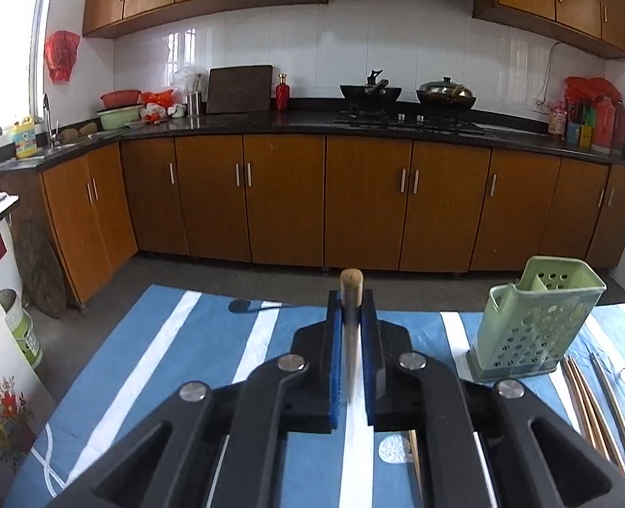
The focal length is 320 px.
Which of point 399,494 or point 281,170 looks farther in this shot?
point 281,170

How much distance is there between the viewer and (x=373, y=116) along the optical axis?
1428 mm

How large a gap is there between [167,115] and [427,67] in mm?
1637

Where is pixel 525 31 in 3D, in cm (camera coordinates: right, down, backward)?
(128.8, -135.9, -127.2)

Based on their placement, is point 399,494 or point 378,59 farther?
point 378,59

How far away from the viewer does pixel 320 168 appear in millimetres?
1360

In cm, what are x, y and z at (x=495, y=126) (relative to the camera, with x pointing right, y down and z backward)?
(111.4, -77.3, -160.4)

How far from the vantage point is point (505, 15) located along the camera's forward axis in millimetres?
1122

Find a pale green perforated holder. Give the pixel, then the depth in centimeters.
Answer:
(534, 320), 26.4 centimeters

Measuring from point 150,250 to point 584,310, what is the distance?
1956 mm

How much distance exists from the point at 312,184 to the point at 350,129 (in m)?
0.299

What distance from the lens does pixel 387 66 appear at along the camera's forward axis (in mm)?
1565

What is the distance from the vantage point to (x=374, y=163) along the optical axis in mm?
1314

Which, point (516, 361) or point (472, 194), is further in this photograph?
point (472, 194)

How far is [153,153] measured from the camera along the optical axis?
4.698 ft

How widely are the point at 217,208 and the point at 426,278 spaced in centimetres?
112.4

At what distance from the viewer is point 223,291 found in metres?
1.527

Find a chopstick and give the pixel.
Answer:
(351, 289)

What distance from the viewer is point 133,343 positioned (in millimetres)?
377
